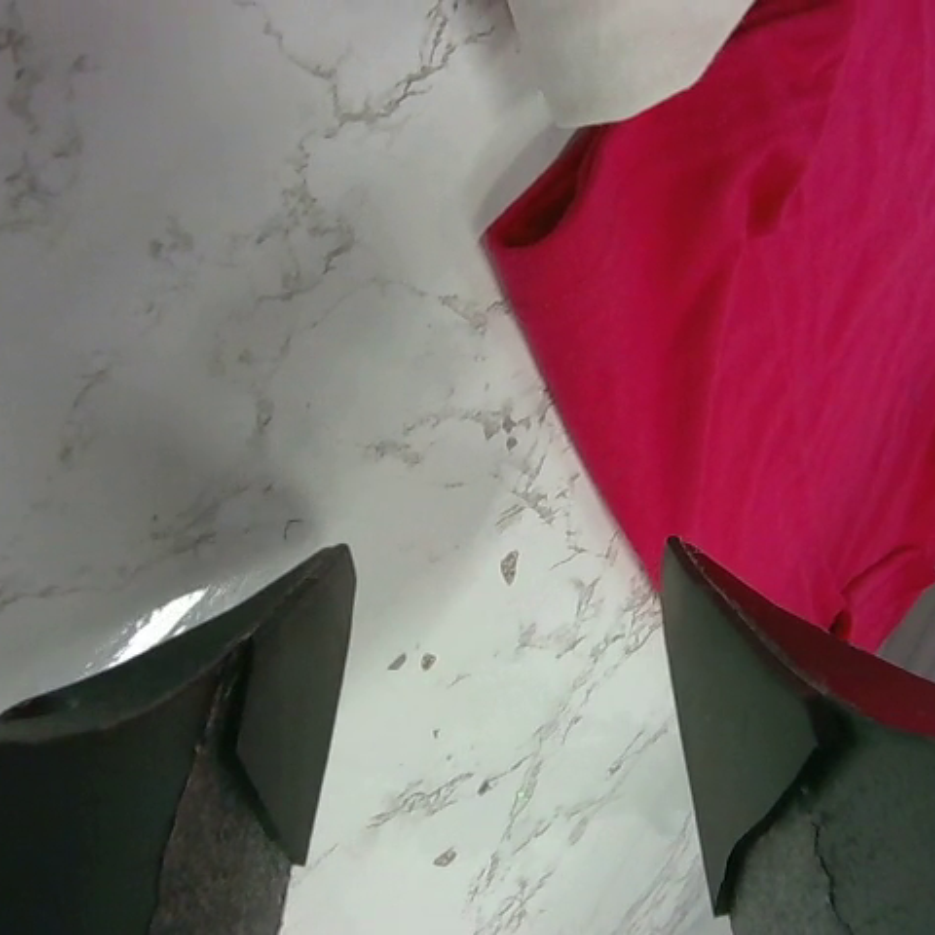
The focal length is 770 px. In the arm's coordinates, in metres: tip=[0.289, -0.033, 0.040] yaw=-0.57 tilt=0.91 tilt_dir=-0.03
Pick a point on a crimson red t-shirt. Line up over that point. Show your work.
Crimson red t-shirt: pixel (758, 283)
Where the gripper would land: (393, 509)
Offset right in the image ≈ 0.147 m
Offset up in the image ≈ 0.026 m
Image right, in the arm's axes = (cos(yaw), sin(yaw)) = (cos(-0.57), sin(-0.57)) = (0.842, -0.540)
Image up, in the arm's axes = (-sin(yaw), cos(yaw)) = (0.540, 0.842)
Move = offset right · image right + offset up · image up = 0.147 · (0.842, -0.540) + 0.026 · (0.540, 0.842) = (0.138, -0.057) m
New position = tip + move = (0.289, -0.033) + (0.138, -0.057) = (0.427, -0.090) m
Distance to move = √(0.138² + (-0.057)²) = 0.149 m
Lined up already (within 0.02 m)? 0.149 ≥ 0.02, so no
